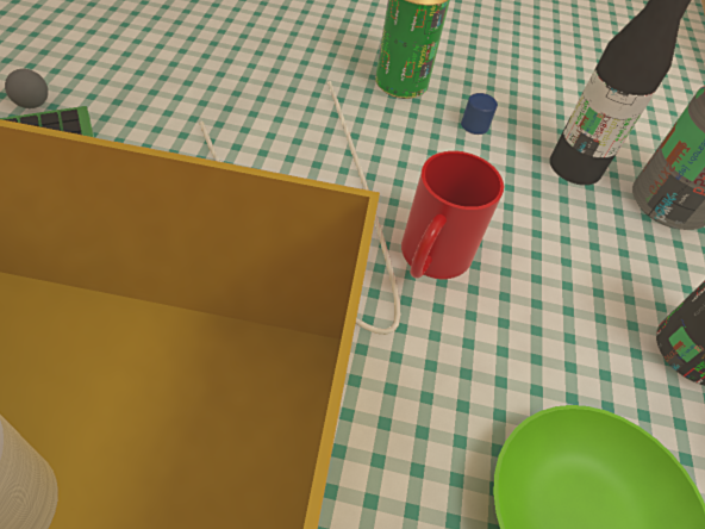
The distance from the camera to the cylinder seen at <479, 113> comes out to 63 centimetres.
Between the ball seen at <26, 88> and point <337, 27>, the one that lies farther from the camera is point <337, 27>.
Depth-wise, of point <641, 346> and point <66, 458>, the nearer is point <66, 458>.
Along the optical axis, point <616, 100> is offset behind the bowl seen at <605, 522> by 14 centimetres.
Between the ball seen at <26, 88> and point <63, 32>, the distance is 16 centimetres.
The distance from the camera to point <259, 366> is 44 centimetres.
